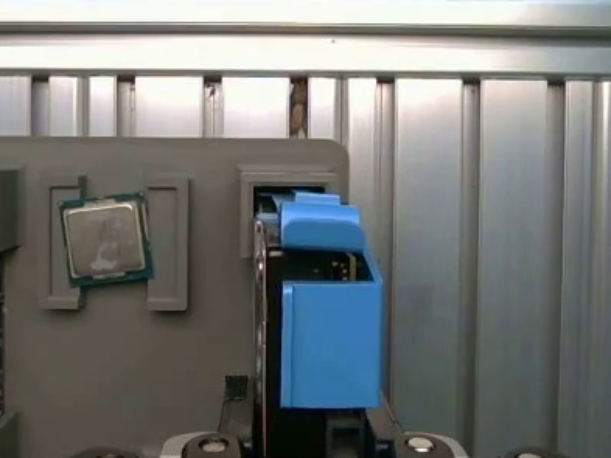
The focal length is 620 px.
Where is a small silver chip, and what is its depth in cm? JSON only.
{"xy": [104, 229], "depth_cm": 26.4}
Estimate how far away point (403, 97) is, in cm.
28.5
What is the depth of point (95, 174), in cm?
27.2
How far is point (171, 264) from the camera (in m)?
0.268
